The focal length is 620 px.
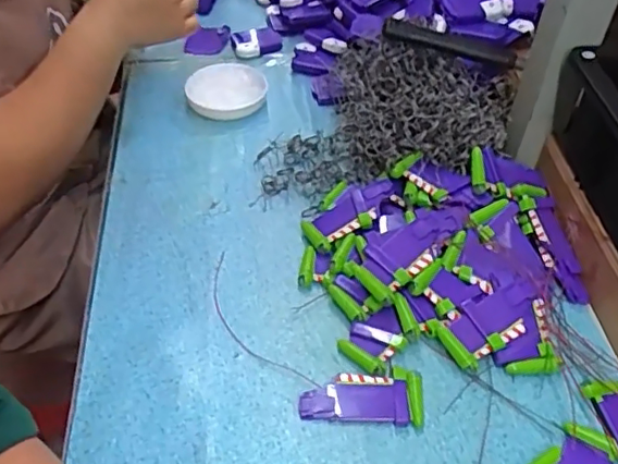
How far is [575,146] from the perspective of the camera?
585 millimetres

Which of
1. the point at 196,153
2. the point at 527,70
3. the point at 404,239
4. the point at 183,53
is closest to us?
the point at 404,239

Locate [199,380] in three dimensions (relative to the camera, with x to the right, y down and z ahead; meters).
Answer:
(-0.084, 0.113, 0.472)

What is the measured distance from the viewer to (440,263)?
0.52 meters

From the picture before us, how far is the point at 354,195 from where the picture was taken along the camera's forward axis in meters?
0.58

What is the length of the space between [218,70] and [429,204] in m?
0.32

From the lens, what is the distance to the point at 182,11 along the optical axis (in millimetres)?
654

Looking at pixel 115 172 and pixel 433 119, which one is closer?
pixel 433 119

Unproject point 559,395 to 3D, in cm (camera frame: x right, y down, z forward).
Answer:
(18.8, 12.3, 46.6)

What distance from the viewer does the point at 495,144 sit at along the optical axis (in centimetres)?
58.8

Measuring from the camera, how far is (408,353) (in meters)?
0.49

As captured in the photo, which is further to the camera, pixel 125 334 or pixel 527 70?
pixel 527 70

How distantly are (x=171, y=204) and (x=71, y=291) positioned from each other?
0.731 feet

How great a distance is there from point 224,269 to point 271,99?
0.822 ft

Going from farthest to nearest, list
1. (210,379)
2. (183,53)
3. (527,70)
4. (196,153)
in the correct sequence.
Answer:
(183,53) > (196,153) > (527,70) > (210,379)

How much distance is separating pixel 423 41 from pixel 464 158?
0.14 metres

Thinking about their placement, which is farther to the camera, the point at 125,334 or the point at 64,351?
the point at 64,351

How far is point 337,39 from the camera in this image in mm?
764

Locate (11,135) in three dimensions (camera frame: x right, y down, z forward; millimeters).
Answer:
(-267, -86, 561)

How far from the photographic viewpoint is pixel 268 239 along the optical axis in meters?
0.58

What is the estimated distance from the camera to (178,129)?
2.273ft

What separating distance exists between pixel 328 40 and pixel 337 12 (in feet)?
0.16

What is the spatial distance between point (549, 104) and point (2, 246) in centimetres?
63.4
